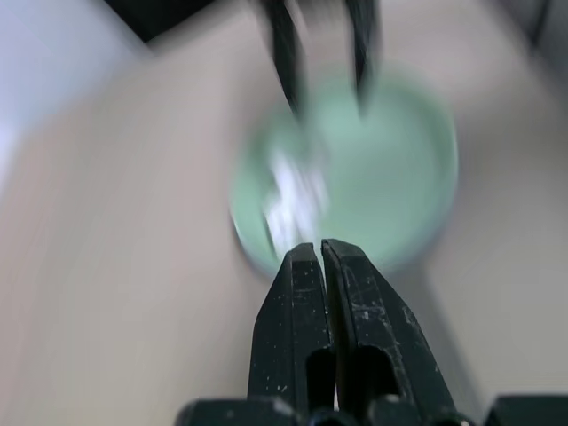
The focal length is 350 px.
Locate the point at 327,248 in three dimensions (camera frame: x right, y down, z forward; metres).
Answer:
(0.011, 0.009, 0.093)

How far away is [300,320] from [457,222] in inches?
8.48

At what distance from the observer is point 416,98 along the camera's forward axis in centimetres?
28.1

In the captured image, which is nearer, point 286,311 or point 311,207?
point 286,311

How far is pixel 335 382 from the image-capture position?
0.217 feet

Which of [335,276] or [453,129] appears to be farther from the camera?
[453,129]

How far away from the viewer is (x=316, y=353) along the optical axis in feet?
0.20

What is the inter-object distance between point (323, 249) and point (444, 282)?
0.17m

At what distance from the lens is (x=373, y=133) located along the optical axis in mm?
289

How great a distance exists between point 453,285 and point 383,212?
0.07m

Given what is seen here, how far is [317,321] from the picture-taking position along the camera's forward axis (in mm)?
66

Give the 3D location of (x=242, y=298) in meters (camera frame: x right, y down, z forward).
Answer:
(-0.036, 0.073, 0.302)

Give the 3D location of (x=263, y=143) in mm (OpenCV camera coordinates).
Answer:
(-20, -68, 332)

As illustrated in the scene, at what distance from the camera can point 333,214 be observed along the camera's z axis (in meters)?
0.28

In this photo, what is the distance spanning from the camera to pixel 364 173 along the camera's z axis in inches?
11.06

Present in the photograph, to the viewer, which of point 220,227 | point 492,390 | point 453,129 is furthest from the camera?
point 220,227

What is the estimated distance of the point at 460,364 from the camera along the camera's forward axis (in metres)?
0.21

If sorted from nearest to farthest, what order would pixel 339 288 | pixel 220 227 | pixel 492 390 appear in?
1. pixel 339 288
2. pixel 492 390
3. pixel 220 227

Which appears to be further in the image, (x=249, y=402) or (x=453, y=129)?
(x=453, y=129)

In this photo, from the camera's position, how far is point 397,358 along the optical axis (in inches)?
2.41

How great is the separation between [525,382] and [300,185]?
0.20 m

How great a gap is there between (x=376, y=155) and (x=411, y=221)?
0.206ft

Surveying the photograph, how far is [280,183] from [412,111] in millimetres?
123
